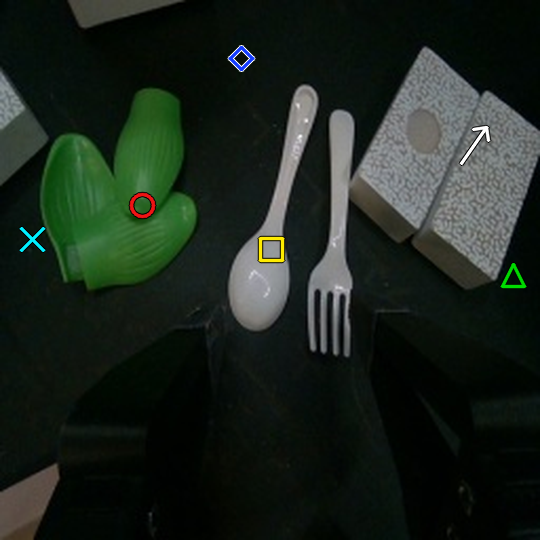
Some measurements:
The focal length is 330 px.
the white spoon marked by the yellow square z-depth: 7 inches
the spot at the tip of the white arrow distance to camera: 7 inches
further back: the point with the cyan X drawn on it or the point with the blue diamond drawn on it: the point with the blue diamond drawn on it
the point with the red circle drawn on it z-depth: 6 inches
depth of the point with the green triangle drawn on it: 7 inches
